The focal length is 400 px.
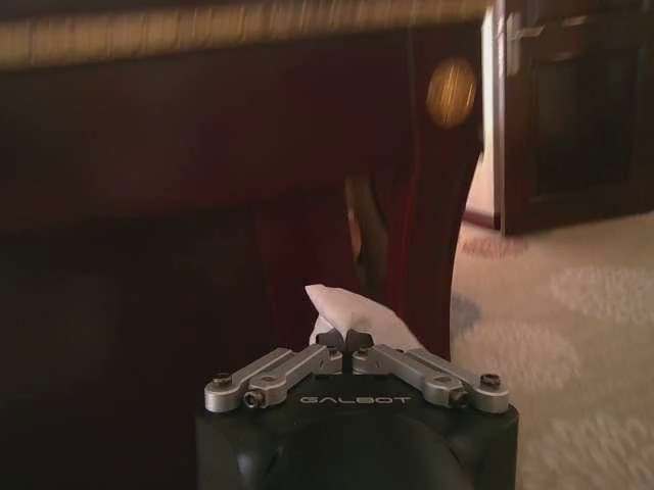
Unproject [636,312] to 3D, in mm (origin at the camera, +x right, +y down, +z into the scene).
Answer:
(960, 201, 1218)

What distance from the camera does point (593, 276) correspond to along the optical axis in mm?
1472

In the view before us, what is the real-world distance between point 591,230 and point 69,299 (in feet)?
6.907

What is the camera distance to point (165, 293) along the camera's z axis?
2.459 feet

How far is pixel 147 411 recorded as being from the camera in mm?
794

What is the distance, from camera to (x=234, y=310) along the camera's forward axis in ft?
2.612

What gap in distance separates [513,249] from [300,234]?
1366 millimetres

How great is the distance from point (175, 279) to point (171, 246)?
6.4 cm

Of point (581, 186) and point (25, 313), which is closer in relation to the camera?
point (25, 313)

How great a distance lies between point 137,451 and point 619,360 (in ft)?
3.863

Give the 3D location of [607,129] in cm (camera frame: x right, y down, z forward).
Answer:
(131.4, -54.9, 183.5)

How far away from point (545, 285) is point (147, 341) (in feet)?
4.432

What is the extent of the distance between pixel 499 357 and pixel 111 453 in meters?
0.975

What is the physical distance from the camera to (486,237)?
1997 millimetres

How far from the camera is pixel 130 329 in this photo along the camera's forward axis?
747 mm

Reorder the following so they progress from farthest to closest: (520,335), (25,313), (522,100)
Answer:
(522,100) > (520,335) > (25,313)

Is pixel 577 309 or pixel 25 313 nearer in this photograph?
pixel 25 313

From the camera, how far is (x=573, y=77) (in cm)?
173.8

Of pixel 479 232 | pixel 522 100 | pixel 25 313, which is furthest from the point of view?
pixel 479 232

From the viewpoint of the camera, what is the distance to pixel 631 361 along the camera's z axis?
102.1cm

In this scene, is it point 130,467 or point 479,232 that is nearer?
point 130,467

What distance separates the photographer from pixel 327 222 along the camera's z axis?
2.625ft

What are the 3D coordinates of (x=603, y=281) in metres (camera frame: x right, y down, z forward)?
(1.009, 0.122, 1.429)
